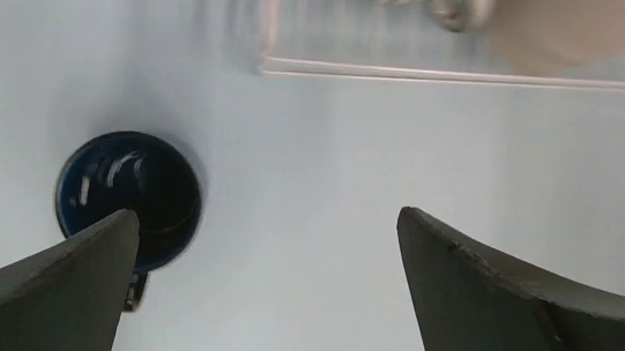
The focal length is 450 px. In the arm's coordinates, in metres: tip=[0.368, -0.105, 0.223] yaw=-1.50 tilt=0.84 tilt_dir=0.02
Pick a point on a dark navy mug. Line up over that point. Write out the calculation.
Dark navy mug: pixel (133, 171)
Spot straight below the gripper: (255, 178)
Gap right in the image ≈ -0.094 m
Gap up in the image ≈ 0.006 m
Image right, in the arm's axes = (cos(yaw), sin(yaw)) = (cos(-1.50), sin(-1.50)) = (0.071, -0.997)
Image up, in the arm's axes = (-sin(yaw), cos(yaw)) = (0.997, 0.071)
Move = gap right × image right + gap up × image up = -0.094 × (0.071, -0.997) + 0.006 × (0.997, 0.071) = (-0.001, 0.094) m
New position = tip + move = (0.368, -0.105) + (-0.001, 0.094) = (0.367, -0.011) m
Distance to move = √((-0.001)² + 0.094²) = 0.094 m
Lined up before moving (within 0.02 m)? 0.094 ≥ 0.02, so no
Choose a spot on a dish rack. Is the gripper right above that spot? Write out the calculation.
Dish rack: pixel (320, 30)
Spot straight below the gripper: (255, 178)
Gap right in the image ≈ 0.051 m
Gap up in the image ≈ 0.115 m
Image right, in the arm's axes = (cos(yaw), sin(yaw)) = (cos(-1.50), sin(-1.50)) = (0.071, -0.997)
Image up, in the arm's axes = (-sin(yaw), cos(yaw)) = (0.997, 0.071)
Move = gap right × image right + gap up × image up = 0.051 × (0.071, -0.997) + 0.115 × (0.997, 0.071) = (0.118, -0.043) m
New position = tip + move = (0.368, -0.105) + (0.118, -0.043) = (0.486, -0.148) m
Distance to move = √(0.118² + (-0.043)²) = 0.126 m
Lined up (within 0.02 m)? 0.126 ≥ 0.02, so no
